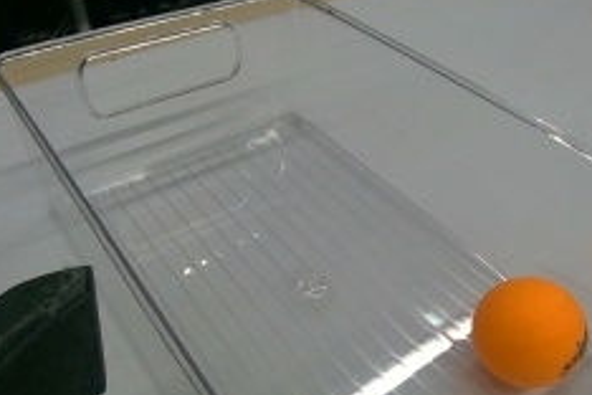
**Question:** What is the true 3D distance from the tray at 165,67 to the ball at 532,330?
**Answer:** 32.2 centimeters.

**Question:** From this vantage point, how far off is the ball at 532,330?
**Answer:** 18.8 centimeters.

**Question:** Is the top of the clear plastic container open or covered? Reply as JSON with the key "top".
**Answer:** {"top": "open"}

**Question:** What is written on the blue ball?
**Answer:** The ball is orange, not blue; its dark print isn't readable.

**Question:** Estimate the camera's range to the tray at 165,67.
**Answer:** 39.7 centimeters.

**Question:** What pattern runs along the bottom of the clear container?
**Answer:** Parallel straight ridges

